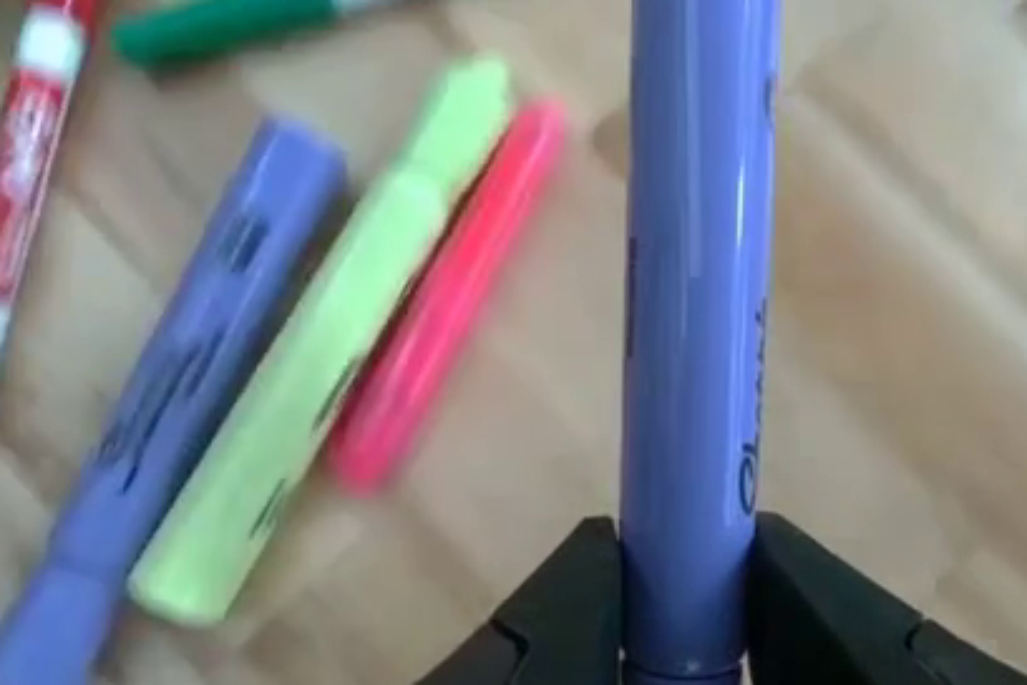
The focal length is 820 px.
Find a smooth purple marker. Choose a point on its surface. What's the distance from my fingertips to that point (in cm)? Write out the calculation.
Where the fingertips would meet: at (688, 549), depth ~ 10.9 cm
Smooth purple marker: at (688, 283), depth ~ 8.9 cm
Forward = object depth - fingertip depth = 8.9 - 10.9 = -2.0 cm
Right of the fingertips ~ -0.2 cm
Down from the fingertips ~ -3.2 cm
Total distance = sqrt(forward**2 + right**2 + down**2) = sqrt((-2.0)**2 + (-0.2)**2 + (-3.2)**2) = 3.8 cm
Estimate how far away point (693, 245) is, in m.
0.089
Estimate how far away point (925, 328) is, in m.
0.171
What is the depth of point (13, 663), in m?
0.143
